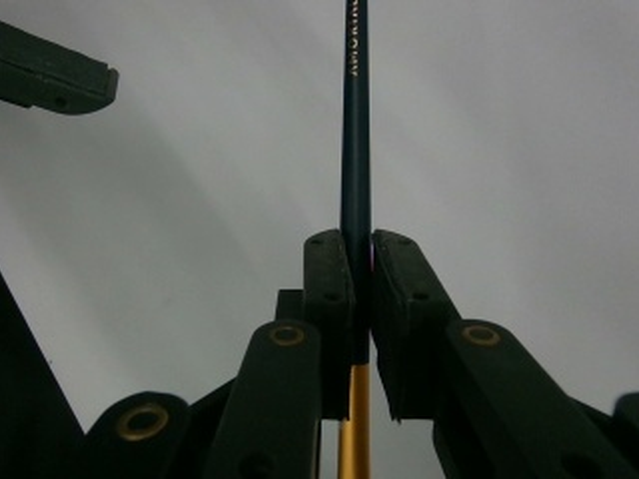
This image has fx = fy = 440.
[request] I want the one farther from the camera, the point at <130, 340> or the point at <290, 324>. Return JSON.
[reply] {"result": "point at <130, 340>"}
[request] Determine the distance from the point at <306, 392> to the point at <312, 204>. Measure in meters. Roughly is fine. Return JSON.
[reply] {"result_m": 0.15}
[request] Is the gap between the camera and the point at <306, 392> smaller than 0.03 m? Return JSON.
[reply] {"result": false}
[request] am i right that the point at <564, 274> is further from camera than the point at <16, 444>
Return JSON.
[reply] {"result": false}
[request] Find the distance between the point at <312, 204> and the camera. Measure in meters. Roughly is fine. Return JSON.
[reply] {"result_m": 0.20}
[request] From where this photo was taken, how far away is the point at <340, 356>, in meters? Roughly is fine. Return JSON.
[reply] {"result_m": 0.08}
